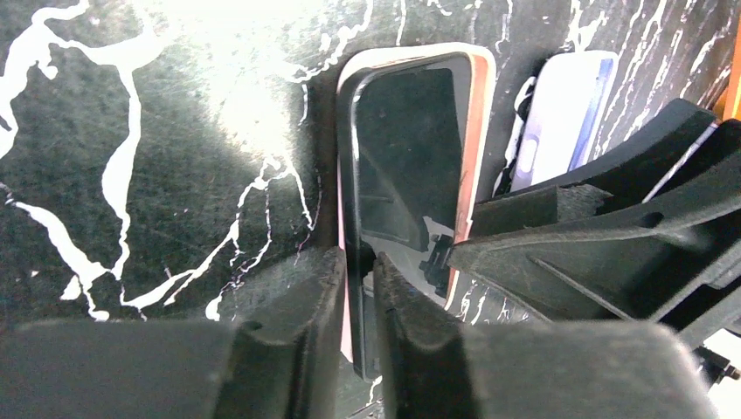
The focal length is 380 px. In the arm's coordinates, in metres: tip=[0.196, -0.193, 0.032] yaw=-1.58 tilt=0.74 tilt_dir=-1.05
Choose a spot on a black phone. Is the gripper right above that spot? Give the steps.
Black phone: pixel (402, 100)
Going straight down, the gripper lands at: (332, 238)
Offset right in the picture ≈ 0.016 m
Offset up in the picture ≈ 0.059 m
Picture right, in the arm's axes = (cos(yaw), sin(yaw)) = (cos(-1.58), sin(-1.58)) = (-0.009, -1.000)
Picture up, in the arm's axes = (-sin(yaw), cos(yaw)) = (1.000, -0.009)
Move = offset right · picture right + offset up · picture up = 0.016 · (-0.009, -1.000) + 0.059 · (1.000, -0.009) = (0.059, -0.017) m
Target = tip + move = (0.196, -0.193) + (0.059, -0.017) = (0.255, -0.210) m
Distance to move = √(0.059² + (-0.017)²) = 0.061 m
Lined up (within 0.02 m)? 0.061 ≥ 0.02, so no
